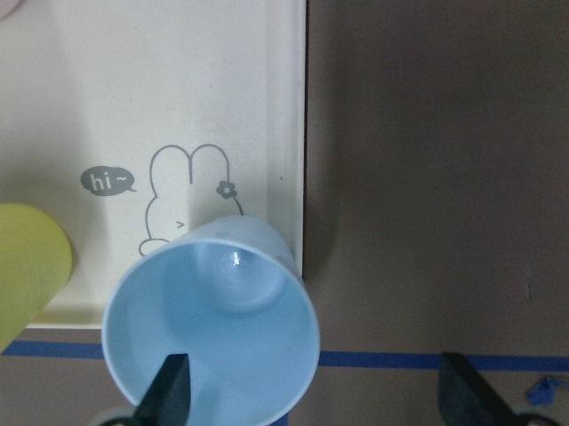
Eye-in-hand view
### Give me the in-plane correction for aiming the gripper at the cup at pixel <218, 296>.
5.0 cm left and 0.5 cm up.

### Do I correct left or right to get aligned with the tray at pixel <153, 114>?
Left.

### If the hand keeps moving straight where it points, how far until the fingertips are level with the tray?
6.0 cm.

